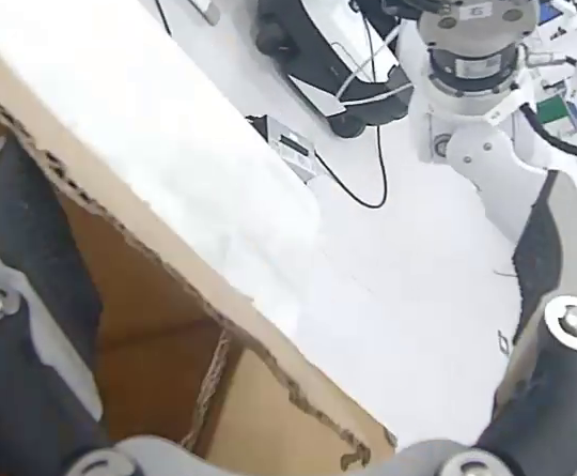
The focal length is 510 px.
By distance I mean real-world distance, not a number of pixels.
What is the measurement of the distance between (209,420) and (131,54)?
0.360m

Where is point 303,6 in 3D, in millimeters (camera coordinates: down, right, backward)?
(-766, 54, -1607)

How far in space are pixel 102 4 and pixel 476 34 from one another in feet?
1.099

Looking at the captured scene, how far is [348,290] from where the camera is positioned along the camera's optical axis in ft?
5.983

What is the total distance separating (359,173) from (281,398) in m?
1.917

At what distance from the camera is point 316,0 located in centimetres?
162.8

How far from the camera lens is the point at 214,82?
1496mm

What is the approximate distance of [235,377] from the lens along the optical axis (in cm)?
22.9

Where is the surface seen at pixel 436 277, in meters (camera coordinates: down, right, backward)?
(0.177, 0.673, -2.372)

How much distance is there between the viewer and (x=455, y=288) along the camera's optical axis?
2.488m

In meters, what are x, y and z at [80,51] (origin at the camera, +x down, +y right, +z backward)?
(-0.156, -0.177, -0.412)

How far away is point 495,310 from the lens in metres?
2.759

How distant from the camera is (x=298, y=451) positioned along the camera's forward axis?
24.4 centimetres

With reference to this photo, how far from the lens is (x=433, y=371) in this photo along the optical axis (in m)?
2.082

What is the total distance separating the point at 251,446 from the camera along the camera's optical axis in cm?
22.5

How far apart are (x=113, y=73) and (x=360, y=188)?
1715mm
